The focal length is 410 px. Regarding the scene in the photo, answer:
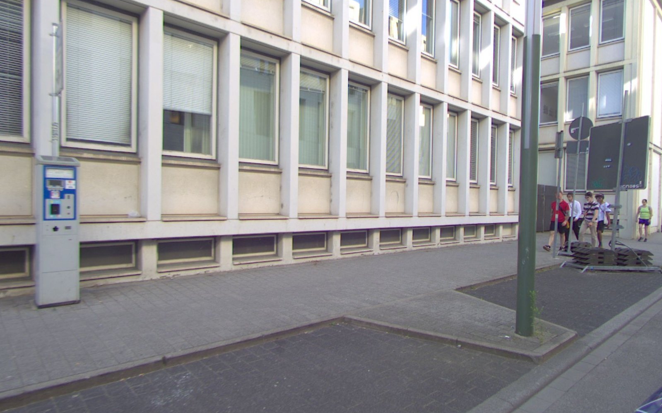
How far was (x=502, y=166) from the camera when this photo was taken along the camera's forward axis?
14140 mm

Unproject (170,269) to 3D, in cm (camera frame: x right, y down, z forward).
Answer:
(-247, 93, 626)

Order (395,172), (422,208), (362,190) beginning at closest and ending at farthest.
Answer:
1. (362,190)
2. (395,172)
3. (422,208)

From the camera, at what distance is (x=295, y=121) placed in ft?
25.2

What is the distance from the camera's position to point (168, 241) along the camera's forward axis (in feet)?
21.1

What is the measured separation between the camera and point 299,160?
343 inches

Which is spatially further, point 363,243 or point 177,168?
point 363,243

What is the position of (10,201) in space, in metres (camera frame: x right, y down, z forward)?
(-3.98, -0.06, 4.99)

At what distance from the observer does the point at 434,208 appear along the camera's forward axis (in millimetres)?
11383

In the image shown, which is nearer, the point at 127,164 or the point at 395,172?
the point at 127,164

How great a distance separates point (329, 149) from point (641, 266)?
25.3 feet

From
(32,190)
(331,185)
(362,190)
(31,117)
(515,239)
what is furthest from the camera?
(515,239)

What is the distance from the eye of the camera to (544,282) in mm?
7834

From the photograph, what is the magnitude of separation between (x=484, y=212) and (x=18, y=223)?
38.1 feet

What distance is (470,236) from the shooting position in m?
12.8

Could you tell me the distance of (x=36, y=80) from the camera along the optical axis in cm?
510

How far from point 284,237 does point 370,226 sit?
2423 mm

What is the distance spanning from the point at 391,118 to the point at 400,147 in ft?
2.41

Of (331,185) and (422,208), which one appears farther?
(422,208)

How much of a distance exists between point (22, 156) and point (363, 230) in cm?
652

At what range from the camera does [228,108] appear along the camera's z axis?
6.77m

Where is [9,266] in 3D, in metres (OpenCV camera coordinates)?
(-4.02, 0.73, 5.02)

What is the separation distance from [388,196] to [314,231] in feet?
7.90
